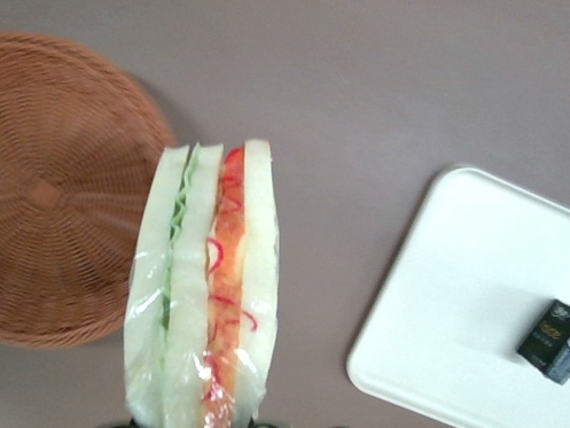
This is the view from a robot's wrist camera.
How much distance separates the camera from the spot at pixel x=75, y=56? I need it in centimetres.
37.7 centimetres

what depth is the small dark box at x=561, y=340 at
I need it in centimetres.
45.8 centimetres

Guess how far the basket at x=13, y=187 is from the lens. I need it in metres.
0.432 metres

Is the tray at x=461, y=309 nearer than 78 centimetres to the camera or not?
yes

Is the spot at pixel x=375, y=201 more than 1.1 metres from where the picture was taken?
no

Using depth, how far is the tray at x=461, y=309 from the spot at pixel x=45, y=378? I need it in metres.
0.467 metres

